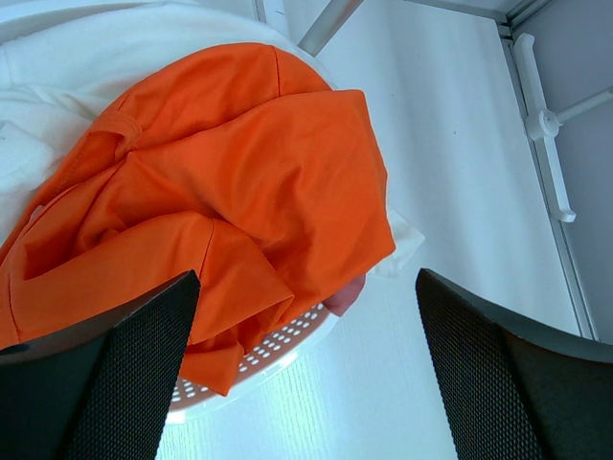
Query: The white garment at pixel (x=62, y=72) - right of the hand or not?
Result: No
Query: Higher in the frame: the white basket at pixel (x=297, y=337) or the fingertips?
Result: The fingertips
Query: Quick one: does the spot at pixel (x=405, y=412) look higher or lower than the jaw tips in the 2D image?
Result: Lower
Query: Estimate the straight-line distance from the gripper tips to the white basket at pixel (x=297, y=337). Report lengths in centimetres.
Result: 20.2 cm
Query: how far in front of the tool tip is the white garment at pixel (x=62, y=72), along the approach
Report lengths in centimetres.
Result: 16.4 cm
